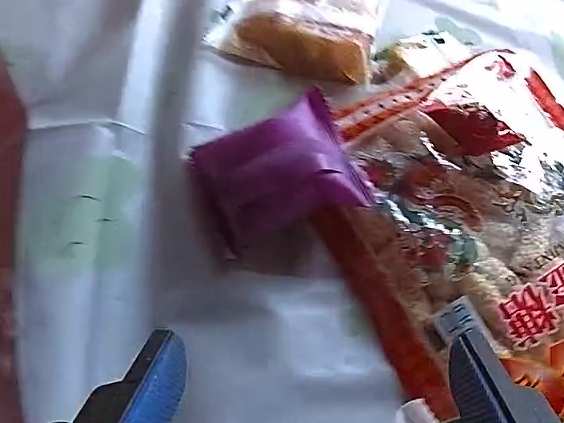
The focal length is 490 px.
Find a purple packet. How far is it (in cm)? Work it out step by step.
Position in the image: (263, 177)
Edge pixels: (212, 212), (341, 146)
Size in pixels = √((341 - 212)² + (212 - 146)²) = 145 px
Physical size ≈ 5.6 cm
Distance = focal length · physical size / size in pixels = 490 · 5.6 / 145 = 18.9 cm
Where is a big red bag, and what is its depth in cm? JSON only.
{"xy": [499, 209], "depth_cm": 18.6}
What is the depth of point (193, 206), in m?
0.199
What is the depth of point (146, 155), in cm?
21.2
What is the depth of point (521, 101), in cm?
22.0
